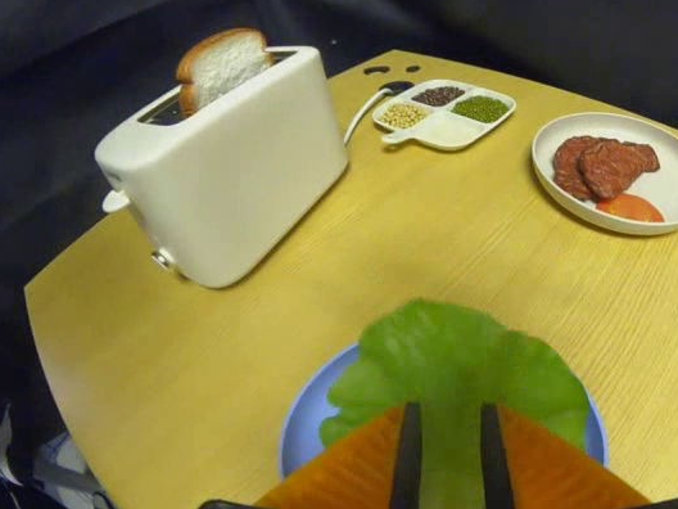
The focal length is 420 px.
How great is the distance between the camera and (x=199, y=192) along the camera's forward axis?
318 mm

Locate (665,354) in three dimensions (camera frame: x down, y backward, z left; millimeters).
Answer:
(91, -239, -240)

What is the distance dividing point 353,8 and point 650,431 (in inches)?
36.86

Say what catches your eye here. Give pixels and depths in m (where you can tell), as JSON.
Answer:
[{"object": "blue plate", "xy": [304, 418], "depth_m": 0.248}, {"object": "leafy greens", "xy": [446, 368]}]

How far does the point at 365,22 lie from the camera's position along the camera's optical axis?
2.499ft

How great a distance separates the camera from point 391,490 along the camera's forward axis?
92mm

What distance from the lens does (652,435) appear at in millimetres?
203

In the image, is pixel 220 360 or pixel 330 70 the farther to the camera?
pixel 330 70

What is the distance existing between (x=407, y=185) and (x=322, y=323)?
193 mm

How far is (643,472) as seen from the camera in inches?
7.45

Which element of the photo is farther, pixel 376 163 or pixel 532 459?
pixel 376 163

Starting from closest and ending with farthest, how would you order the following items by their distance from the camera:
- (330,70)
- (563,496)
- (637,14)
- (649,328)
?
(563,496)
(649,328)
(637,14)
(330,70)

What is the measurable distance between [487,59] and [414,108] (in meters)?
0.258

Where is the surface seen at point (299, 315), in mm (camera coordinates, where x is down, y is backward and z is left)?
(59, -356, 35)

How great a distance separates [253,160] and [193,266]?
11.8cm

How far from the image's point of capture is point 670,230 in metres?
0.298

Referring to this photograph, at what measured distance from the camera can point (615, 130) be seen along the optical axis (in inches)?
16.07

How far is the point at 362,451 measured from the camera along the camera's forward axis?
11.5 centimetres
